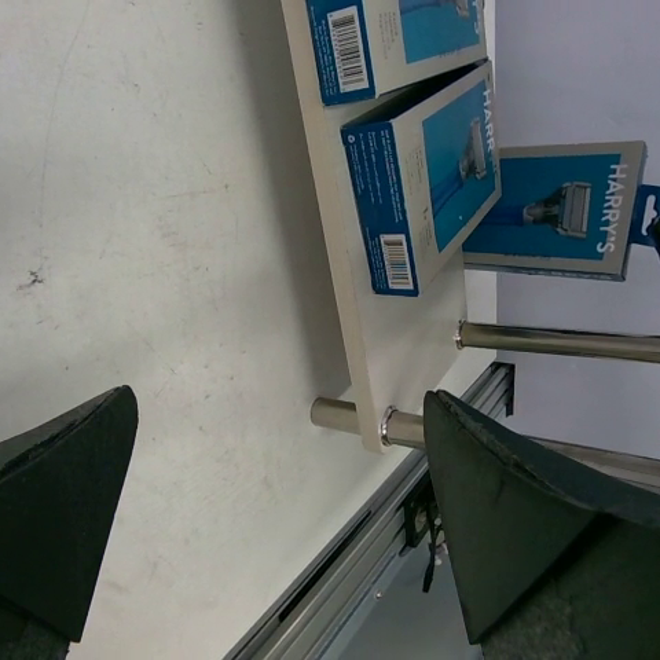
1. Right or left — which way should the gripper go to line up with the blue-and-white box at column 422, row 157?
right
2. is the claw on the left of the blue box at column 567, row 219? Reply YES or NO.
YES
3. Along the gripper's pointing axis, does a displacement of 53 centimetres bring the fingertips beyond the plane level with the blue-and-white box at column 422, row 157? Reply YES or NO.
YES
